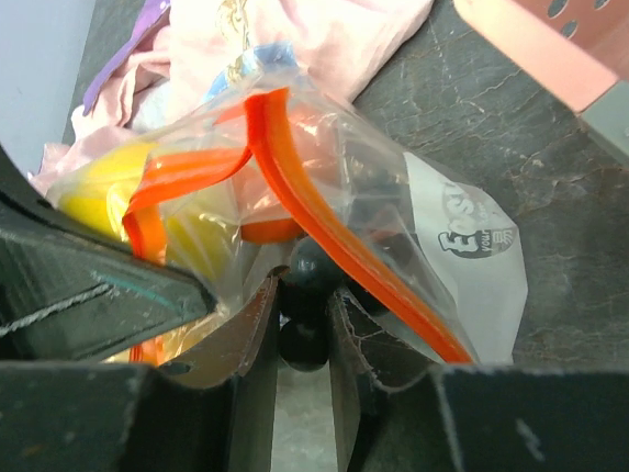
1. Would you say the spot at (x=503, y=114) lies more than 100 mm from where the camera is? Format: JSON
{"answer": true}
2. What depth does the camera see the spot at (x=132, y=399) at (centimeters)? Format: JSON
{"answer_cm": 3.3}
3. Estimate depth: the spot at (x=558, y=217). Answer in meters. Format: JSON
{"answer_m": 0.174}
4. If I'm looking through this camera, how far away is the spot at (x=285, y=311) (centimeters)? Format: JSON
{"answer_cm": 13.7}
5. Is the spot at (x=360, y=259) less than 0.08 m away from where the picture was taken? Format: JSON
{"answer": false}
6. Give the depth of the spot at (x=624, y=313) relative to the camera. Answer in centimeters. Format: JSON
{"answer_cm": 15.3}
